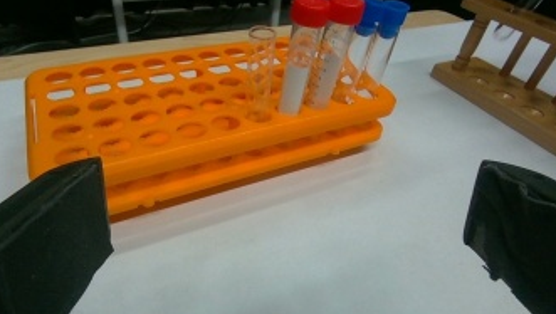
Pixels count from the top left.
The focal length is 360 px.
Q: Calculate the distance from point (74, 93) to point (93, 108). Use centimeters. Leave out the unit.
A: 2.0
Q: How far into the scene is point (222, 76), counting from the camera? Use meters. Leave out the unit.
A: 0.271
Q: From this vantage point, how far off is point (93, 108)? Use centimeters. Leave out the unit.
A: 23.0
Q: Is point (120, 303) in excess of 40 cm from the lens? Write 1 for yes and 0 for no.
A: 0
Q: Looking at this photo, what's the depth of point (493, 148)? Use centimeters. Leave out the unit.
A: 32.7
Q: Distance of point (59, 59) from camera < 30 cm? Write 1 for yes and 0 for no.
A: 0
